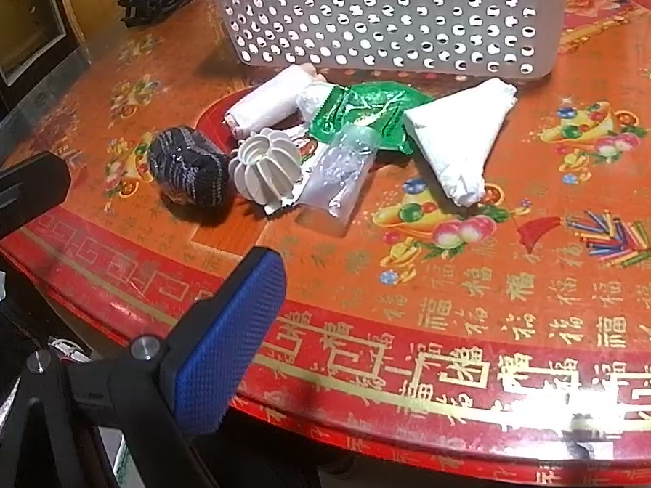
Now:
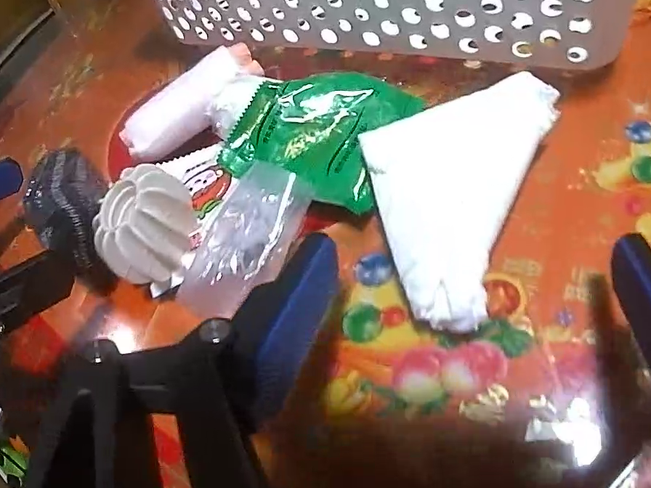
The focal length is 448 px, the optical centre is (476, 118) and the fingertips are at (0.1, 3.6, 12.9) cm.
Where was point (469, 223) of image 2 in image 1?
[470, 150]
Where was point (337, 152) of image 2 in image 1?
[386, 125]
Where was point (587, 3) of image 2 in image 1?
[531, 39]
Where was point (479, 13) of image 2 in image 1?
[467, 45]
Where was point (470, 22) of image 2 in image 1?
[462, 50]
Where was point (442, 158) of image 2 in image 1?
[452, 121]
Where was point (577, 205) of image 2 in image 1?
[528, 150]
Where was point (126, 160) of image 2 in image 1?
[230, 134]
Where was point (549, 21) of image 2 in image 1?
[509, 49]
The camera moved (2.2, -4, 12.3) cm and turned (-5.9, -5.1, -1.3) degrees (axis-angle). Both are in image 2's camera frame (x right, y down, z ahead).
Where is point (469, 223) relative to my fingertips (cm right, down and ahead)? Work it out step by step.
In image 1: (470, 150)
Lens distortion: small
Without the rotation = (470, 150) rotated by (5.9, 5.1, 1.3) degrees = (510, 104)
Disparity in y = 104 - 223 = -119 px
Pixels from centre = 104 - 118 = -14 px
Depth = (focal length × move down - pixels from centre × move ahead) / disparity = (448 × (-4) - (-14) × 12.3) / (-119) = (-1792 - (-172.2)) / (-119) = -1619.8 / (-119) = 13.6 cm
Right of the camera = (x - centre x) × depth / focal length = (469 - 476) × 13.6 / 448 = -0.2 cm
Down from the camera = (y - centre y) × depth / focal length = (223 - 118) × 13.6 / 448 = 3.2 cm
Offset = (right, down, depth) - fingertips = (-0.2, 3.2, 13.6) - (0.1, 3.6, 12.9) = (-0.3, -0.4, 0.7) cm
Is that point where the fingertips would close? maybe
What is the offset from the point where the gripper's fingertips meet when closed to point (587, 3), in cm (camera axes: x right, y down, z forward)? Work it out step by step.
In image 1: (531, 39)
Lens distortion: too large to triangulate
Estimated depth ≈ 16.7 cm
Right of the camera ≈ 4.3 cm
Down from the camera ≈ -4.5 cm
Offset = (right, down, depth) - fingertips = (4.3, -4.5, 16.7) - (0.1, 3.6, 12.9) = (4.2, -8.1, 3.8) cm
Is that point where the fingertips would close? no
